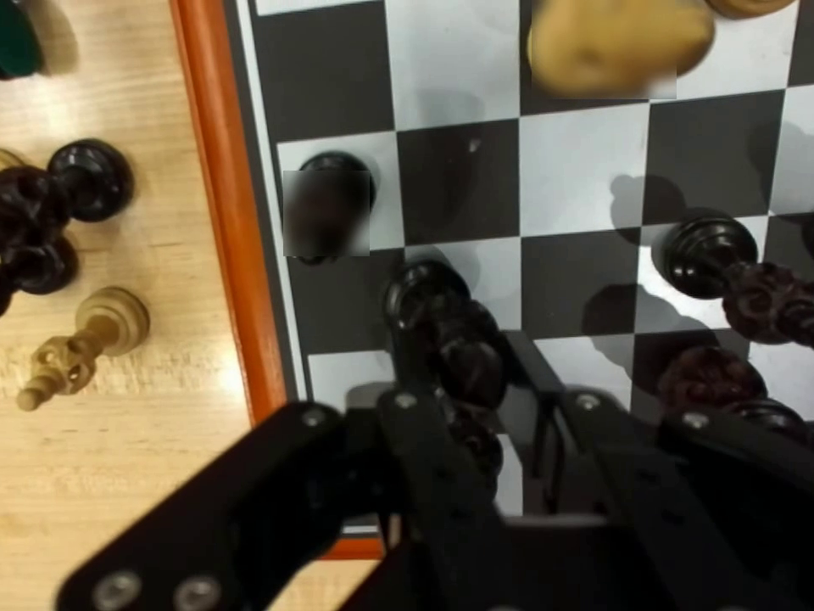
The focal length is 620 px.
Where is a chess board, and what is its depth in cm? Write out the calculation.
Pixel: (536, 183)
Edges: (219, 241), (802, 241)
Apparent span = 802 - 219 = 583 px
True span: about 20.0 cm
Distance = focal length * true span / apparent span = 620 * 20.0 / 583 = 21.3 cm
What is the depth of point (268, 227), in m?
0.222
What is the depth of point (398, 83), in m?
0.199
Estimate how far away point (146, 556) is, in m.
0.084
